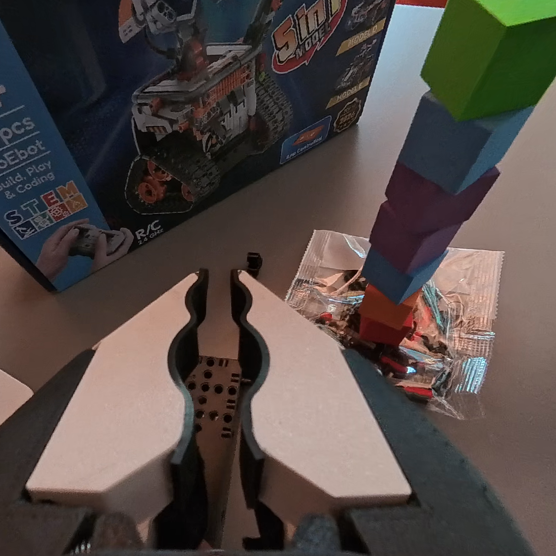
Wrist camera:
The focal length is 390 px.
**Which would the camera see as farther away: the green block near (505, 40) or the large blue robot kit box near (157, 55)? Use a full sentence.**
Comparing how far the green block near (505, 40) and the large blue robot kit box near (157, 55) are from the camera, the farther is the large blue robot kit box.

**Estimate the true distance between the large blue robot kit box near (157, 55) and the green block near (505, 40). Give it in mm. Use a full sentence.**
distance from the large blue robot kit box near (157, 55) to the green block near (505, 40) is roughly 170 mm

**How far off is pixel (301, 510) from whoever took this picture, in mm? Use a full sentence.**
Pixel (301, 510) sits 64 mm from the camera.

